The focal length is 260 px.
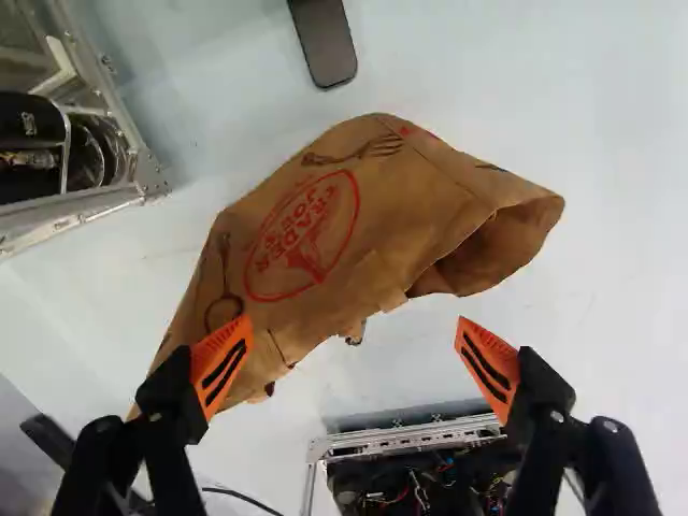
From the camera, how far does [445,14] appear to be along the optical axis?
1.152ft

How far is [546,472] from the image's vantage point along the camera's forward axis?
84 millimetres

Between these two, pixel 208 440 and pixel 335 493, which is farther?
pixel 208 440

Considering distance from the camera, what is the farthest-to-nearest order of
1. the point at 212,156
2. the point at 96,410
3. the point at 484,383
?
1. the point at 96,410
2. the point at 212,156
3. the point at 484,383

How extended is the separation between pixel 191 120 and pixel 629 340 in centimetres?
100.6

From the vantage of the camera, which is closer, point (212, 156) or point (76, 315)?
point (212, 156)

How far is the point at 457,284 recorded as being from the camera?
19.9 centimetres

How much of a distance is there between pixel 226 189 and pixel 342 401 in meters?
0.562

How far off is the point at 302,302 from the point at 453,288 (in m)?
0.125

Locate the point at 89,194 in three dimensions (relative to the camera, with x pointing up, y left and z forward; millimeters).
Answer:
(78, 279, 266)

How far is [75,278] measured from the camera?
1.716 feet

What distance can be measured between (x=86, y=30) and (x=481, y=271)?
617 millimetres

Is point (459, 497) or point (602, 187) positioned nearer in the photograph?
point (602, 187)

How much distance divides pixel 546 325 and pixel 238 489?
104.3 cm

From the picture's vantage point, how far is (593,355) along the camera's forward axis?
23.72 inches

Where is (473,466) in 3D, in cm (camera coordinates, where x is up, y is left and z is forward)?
(-44.5, -26.9, 56.9)

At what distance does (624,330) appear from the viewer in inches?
22.66

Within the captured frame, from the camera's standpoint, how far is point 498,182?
16.3 centimetres

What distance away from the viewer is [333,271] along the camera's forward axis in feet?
0.742

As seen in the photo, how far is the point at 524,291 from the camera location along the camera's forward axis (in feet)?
1.750

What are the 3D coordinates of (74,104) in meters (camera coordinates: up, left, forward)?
(0.200, 0.343, 0.302)

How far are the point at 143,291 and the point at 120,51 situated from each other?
0.420 meters

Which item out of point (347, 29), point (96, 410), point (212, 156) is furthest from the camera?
point (96, 410)
